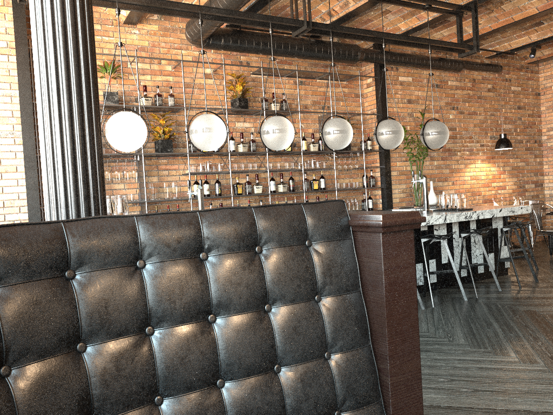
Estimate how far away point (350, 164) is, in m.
7.292
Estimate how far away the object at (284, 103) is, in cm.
687.3
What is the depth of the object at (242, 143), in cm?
653.0
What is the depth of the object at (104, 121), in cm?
558.0
